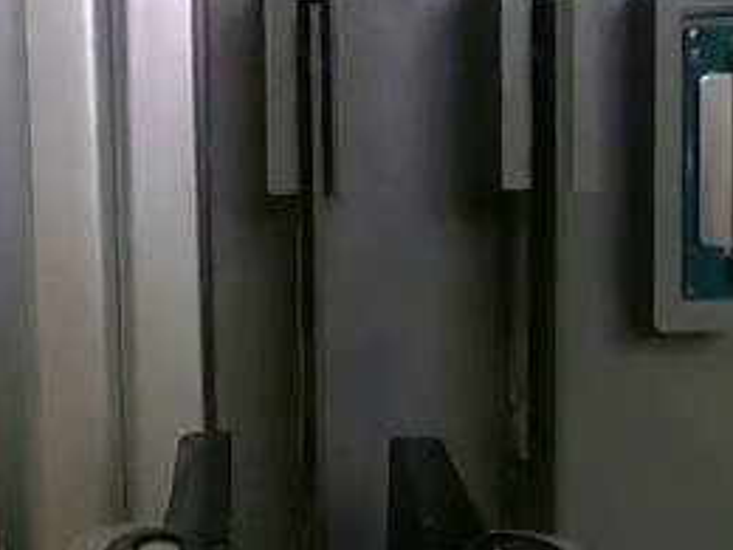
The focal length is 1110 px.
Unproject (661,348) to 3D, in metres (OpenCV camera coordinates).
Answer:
(0.051, 0.012, 0.206)

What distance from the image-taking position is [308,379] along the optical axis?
19.9cm

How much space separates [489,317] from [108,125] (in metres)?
0.08

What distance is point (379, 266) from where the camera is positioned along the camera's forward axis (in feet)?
0.65

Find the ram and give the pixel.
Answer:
(314,119)

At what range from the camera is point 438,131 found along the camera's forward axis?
195 millimetres

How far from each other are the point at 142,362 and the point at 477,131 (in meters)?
0.07

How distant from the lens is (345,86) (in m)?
0.19

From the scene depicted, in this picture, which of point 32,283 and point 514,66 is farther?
point 32,283

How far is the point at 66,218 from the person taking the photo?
0.645ft

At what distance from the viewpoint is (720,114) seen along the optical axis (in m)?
0.19

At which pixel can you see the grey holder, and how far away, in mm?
(418,320), 200 mm

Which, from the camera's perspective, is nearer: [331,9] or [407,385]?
[331,9]

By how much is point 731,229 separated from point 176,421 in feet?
0.33

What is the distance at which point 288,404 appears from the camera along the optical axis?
20.2 cm

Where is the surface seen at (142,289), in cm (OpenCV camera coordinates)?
(-4.1, 0.3, 20.0)

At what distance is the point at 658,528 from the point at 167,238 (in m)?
0.10

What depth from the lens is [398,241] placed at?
0.647 feet
